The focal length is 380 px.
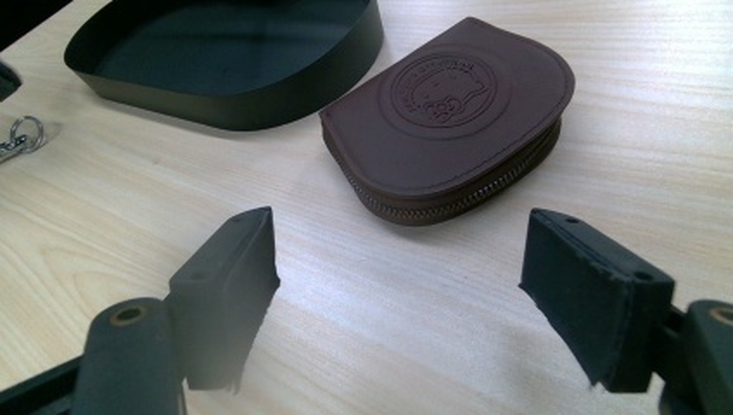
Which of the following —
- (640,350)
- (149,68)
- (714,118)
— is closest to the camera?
(640,350)

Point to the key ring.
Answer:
(21, 134)

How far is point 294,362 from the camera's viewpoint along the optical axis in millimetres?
148

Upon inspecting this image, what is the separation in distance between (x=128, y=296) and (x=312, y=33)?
0.704 feet

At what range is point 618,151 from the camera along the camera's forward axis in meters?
0.165

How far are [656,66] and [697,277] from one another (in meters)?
0.114

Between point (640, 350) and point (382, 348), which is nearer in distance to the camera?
point (640, 350)

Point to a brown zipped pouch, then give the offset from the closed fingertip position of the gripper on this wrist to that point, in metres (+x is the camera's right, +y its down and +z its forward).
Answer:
(450, 111), offset (0.028, -0.049, 0.053)

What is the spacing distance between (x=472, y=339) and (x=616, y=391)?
0.068m

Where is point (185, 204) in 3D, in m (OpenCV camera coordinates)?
(-0.103, -0.001, 0.215)

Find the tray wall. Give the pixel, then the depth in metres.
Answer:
(260, 95), 0.215 metres

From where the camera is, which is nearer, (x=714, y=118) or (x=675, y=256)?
(x=675, y=256)

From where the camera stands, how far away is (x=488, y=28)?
0.188 metres

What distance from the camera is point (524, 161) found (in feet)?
0.526

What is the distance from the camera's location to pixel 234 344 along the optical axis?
0.072 meters

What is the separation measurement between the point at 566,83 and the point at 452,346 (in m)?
0.118

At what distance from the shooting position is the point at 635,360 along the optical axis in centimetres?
6.7

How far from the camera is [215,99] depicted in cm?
22.0

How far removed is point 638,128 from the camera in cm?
16.9

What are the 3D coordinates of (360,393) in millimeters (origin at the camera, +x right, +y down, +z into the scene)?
(-2, 68, 136)
